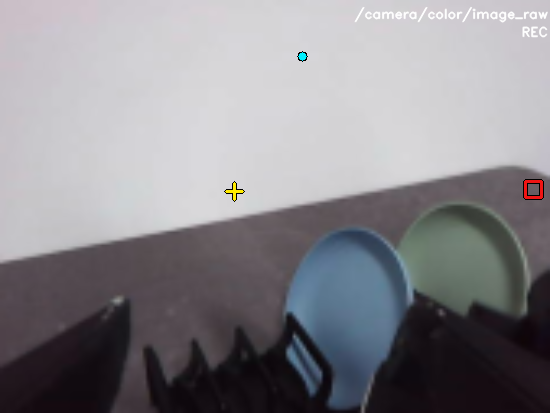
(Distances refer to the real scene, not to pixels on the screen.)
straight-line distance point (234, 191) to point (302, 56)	26.7 centimetres.
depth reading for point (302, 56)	89.3 centimetres.
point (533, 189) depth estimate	109.5 centimetres.
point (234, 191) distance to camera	96.0 centimetres.
